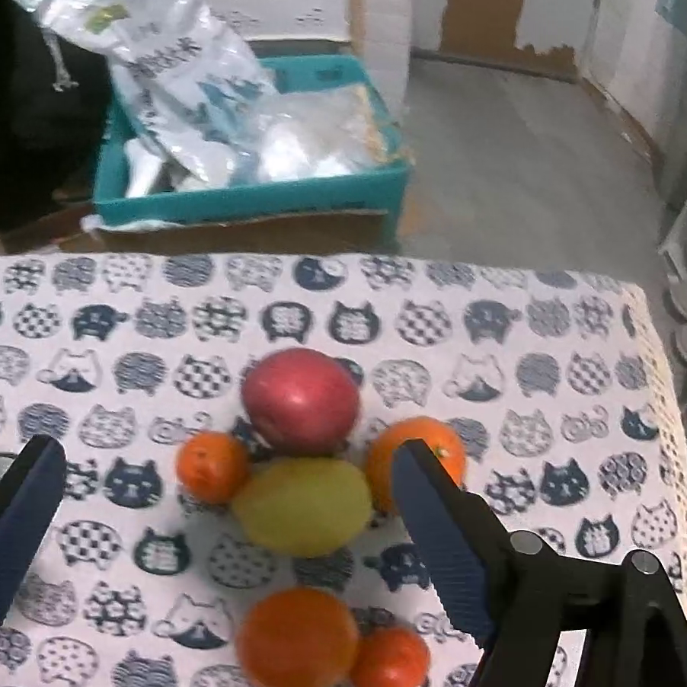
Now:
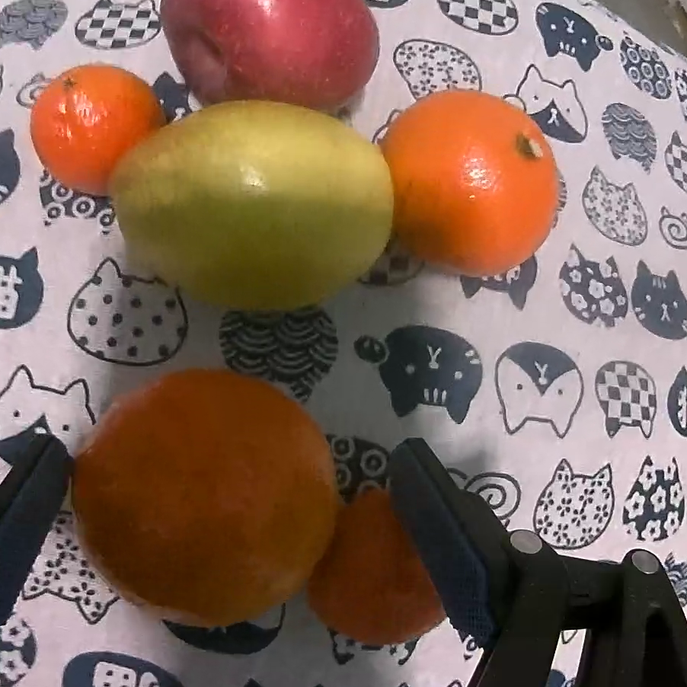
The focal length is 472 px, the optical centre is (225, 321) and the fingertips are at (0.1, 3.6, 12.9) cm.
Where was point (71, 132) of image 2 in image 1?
[207, 478]
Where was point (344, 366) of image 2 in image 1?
[359, 572]
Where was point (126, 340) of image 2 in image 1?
[242, 575]
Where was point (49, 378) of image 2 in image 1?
[202, 599]
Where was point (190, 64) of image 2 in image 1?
[259, 424]
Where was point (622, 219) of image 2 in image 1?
[531, 439]
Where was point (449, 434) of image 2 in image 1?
[421, 596]
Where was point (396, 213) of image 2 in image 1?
[374, 503]
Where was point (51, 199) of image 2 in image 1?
[185, 501]
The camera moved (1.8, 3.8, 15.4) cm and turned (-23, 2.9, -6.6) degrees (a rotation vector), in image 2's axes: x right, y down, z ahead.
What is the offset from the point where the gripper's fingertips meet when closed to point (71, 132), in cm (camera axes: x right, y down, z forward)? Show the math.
Match in image 1: (207, 478)
Lens distortion: too large to triangulate
Depth ≈ 13.4 cm
Right of the camera ≈ -4.8 cm
Down from the camera ≈ -5.9 cm
Offset = (right, down, depth) - fingertips = (-4.8, -5.9, 13.4) - (0.1, 3.6, 12.9) = (-4.9, -9.5, 0.5) cm
Between the fingers? no
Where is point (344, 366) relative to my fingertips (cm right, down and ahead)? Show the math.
Match in image 1: (359, 572)
Lens distortion: too large to triangulate
Depth ≈ 15.6 cm
Right of the camera = (x - centre x) * depth / focal length = (344 - 225) * 15.6 / 472 = 3.9 cm
Down from the camera = (y - centre y) * depth / focal length = (366 - 321) * 15.6 / 472 = 1.5 cm
Offset = (right, down, depth) - fingertips = (3.9, 1.5, 15.6) - (0.1, 3.6, 12.9) = (3.8, -2.1, 2.7) cm
Between the fingers? no
